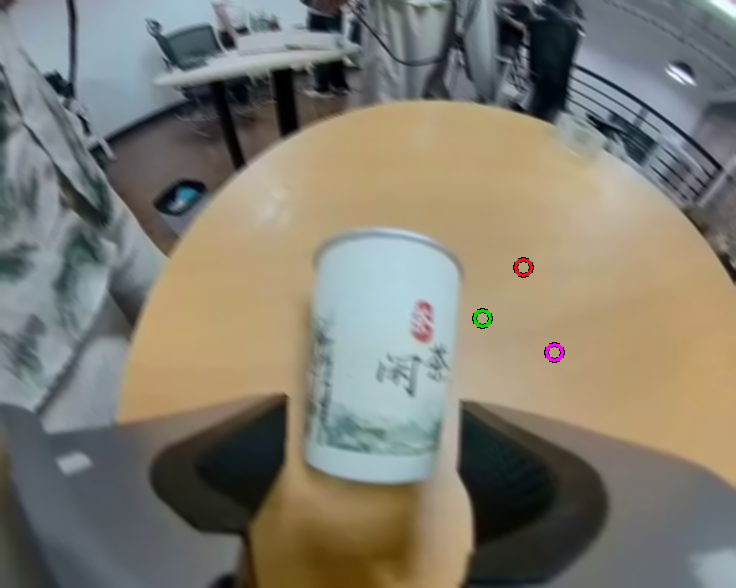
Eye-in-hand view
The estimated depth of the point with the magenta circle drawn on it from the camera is 5.4 inches.
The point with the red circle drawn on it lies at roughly 6.8 inches from the camera.
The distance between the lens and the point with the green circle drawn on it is 5.9 inches.
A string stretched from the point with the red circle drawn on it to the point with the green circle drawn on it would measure 2.6 inches.
